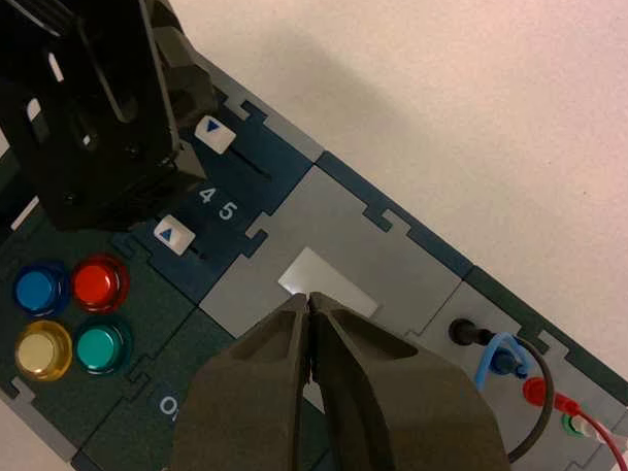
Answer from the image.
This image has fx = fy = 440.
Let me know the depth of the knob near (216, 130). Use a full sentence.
The estimated depth of the knob near (216, 130) from the camera is 9.4in.
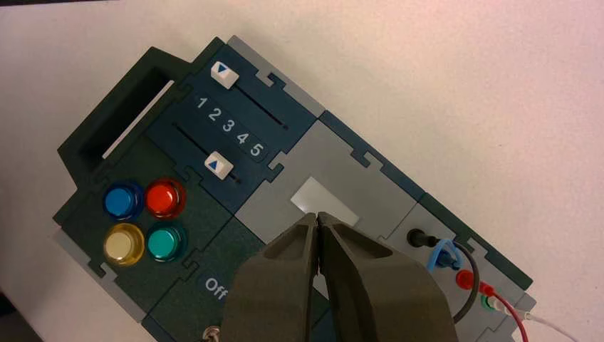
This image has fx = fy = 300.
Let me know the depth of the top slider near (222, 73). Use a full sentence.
The estimated depth of the top slider near (222, 73) from the camera is 9.0in.
